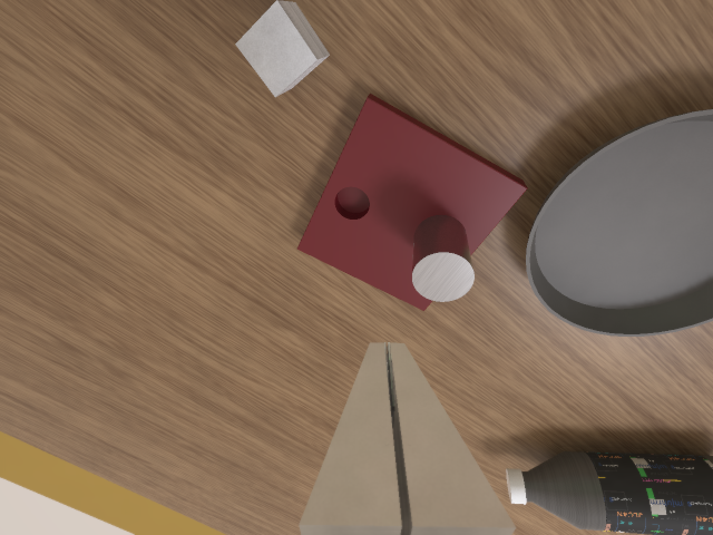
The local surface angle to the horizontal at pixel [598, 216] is 0°.
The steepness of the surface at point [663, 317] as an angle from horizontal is 67°.
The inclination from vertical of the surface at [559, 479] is 10°.
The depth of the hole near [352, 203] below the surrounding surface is 10 mm.
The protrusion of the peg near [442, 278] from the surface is 45 mm.
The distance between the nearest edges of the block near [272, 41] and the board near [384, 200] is 30 mm.
